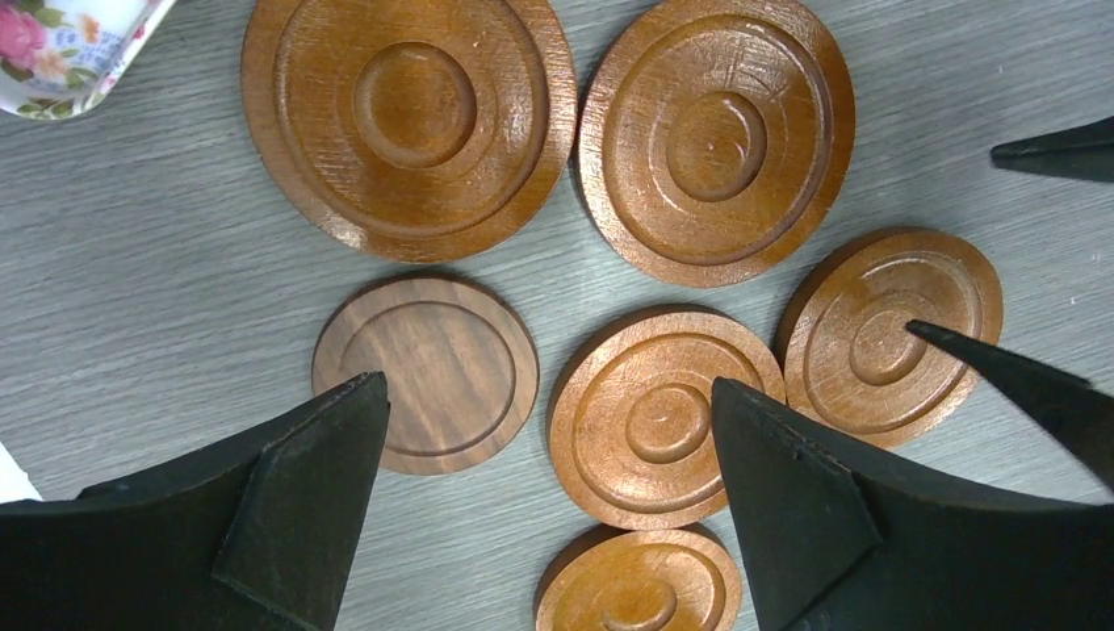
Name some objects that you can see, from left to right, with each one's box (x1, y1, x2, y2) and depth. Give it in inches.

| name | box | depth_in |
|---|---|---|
| brown wooden coaster | [242, 0, 577, 263] | 7.8 |
| brown wooden coaster | [313, 277, 539, 475] | 9.1 |
| brown wooden coaster | [536, 527, 742, 631] | 11.5 |
| brown wooden coaster | [549, 310, 784, 530] | 10.1 |
| brown wooden coaster | [578, 0, 855, 287] | 8.5 |
| brown wooden coaster | [775, 227, 1004, 447] | 10.3 |

